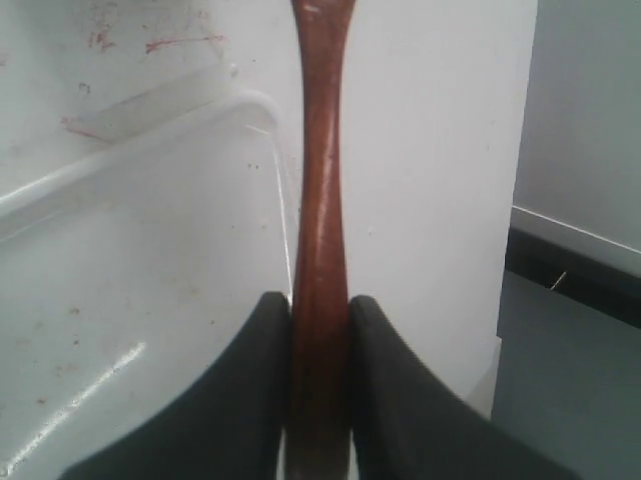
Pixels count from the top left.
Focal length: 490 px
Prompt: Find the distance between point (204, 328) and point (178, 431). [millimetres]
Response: ~227 mm

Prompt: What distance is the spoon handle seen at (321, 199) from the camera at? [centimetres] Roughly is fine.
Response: ~11 cm

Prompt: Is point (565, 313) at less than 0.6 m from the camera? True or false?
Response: false

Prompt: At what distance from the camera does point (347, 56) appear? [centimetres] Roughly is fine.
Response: ~31 cm

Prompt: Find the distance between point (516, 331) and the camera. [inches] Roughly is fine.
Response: ~43 in

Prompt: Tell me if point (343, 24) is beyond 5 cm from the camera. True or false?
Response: true

